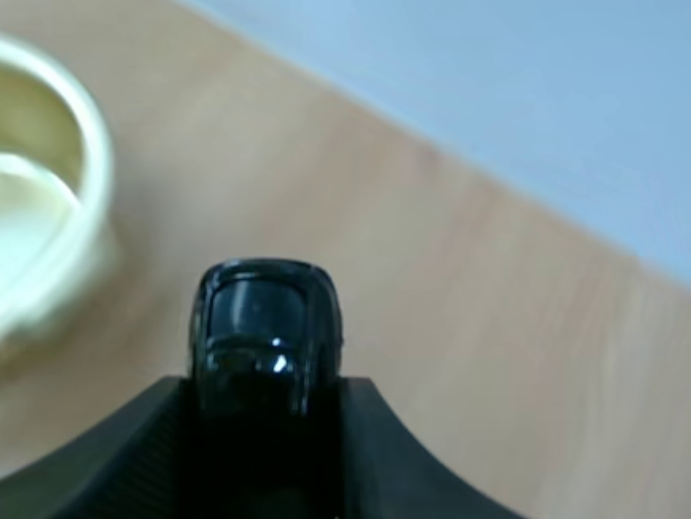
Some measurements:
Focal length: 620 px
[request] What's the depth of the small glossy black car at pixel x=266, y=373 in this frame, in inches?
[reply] Approximately 4.1 in.
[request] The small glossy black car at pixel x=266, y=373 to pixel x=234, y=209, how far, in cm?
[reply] approx 22.3 cm
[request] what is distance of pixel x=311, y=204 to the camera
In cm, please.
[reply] 32.5 cm.
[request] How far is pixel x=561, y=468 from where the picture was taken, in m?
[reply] Maybe 0.275 m.
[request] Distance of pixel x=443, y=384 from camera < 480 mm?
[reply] yes
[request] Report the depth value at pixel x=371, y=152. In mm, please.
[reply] It's 347 mm away.
